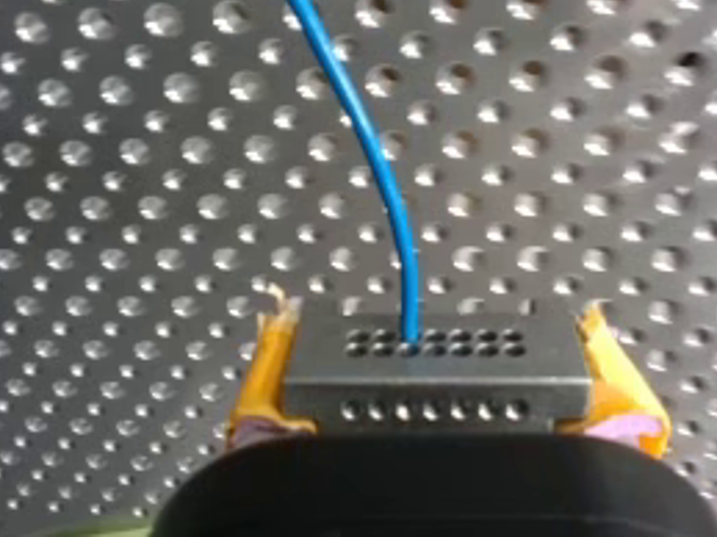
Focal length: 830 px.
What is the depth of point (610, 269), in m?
0.254
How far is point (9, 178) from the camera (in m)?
0.270
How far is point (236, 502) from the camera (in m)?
0.078
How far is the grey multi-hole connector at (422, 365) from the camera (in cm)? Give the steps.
Physical size ~ 4.1 cm
Edges: (289, 365), (585, 365)
Size in pixels = 585 - 289 = 296 px
Depth = focal length * physical size / size in pixels = 830 * 4.1 / 296 = 11.5 cm
